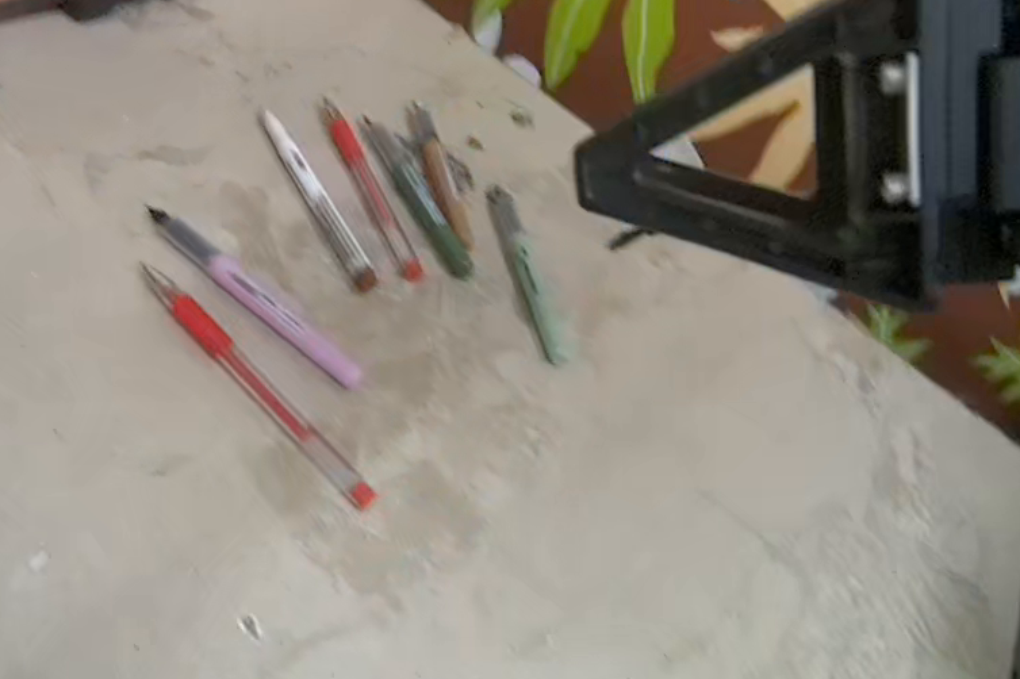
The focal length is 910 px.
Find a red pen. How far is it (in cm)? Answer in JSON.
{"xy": [176, 299], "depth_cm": 37.8}
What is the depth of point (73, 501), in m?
0.308
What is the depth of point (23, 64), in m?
0.456
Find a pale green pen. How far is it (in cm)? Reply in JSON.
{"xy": [501, 203], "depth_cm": 51.4}
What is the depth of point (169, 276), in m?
0.393
